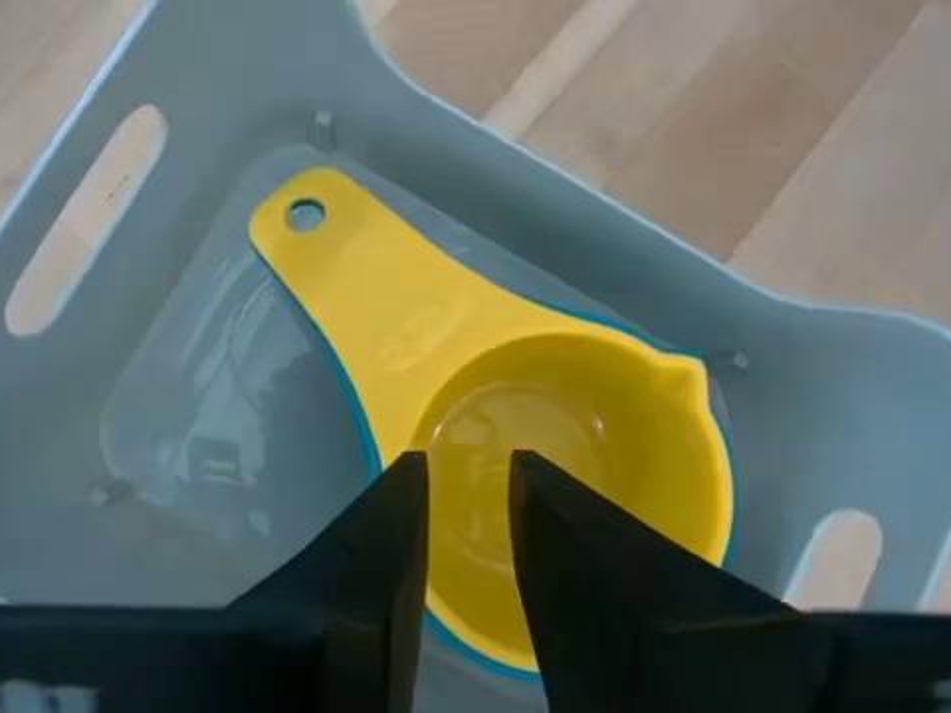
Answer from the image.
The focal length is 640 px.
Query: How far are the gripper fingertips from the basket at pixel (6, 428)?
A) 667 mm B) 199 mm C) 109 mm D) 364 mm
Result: C
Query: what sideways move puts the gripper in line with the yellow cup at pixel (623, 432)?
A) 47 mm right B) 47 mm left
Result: A
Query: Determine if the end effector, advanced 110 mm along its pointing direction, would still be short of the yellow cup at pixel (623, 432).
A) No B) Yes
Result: A
